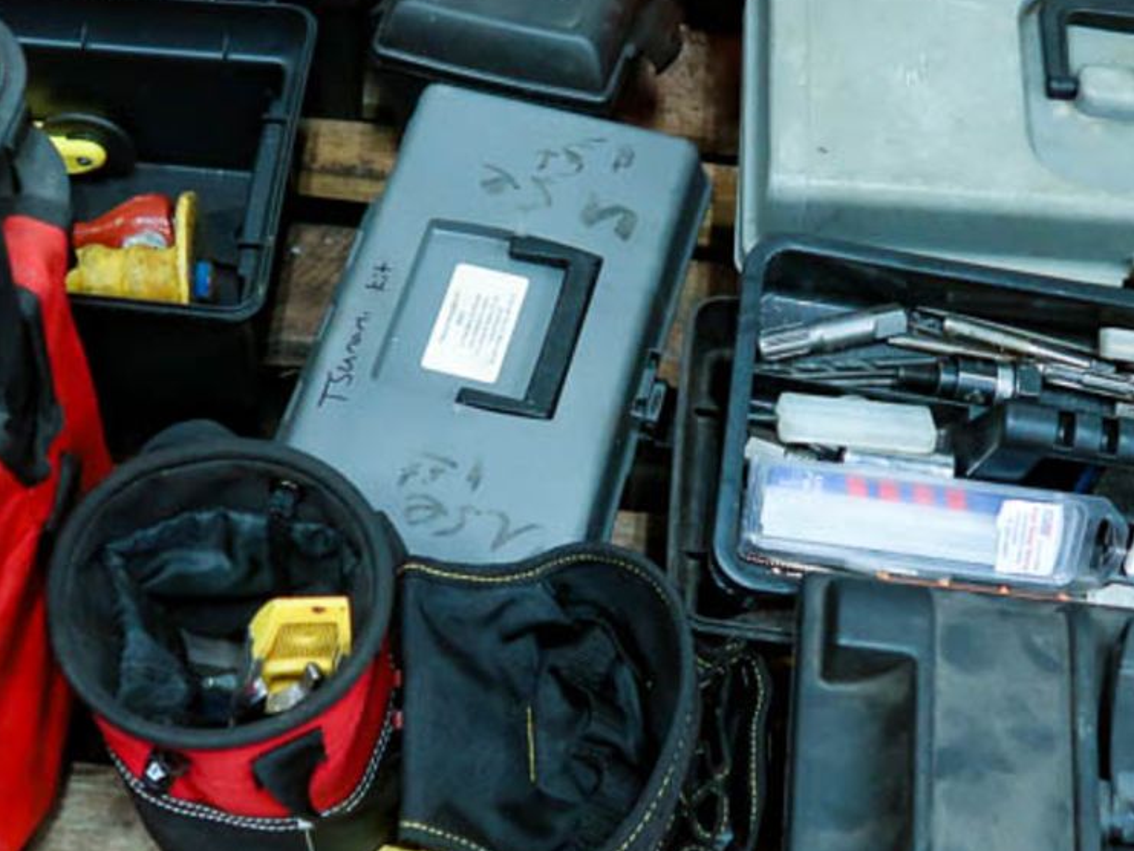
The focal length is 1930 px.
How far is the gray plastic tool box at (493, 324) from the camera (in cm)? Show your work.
Edges: (559, 107), (424, 559)
True span: about 32.4 cm
Span in the image = sqrt((559 - 424)^2 + (559 - 107)^2) = 472 px
Depth = focal length * true span / span in the image = 1930 * 32.4 / 472 = 132.5 cm
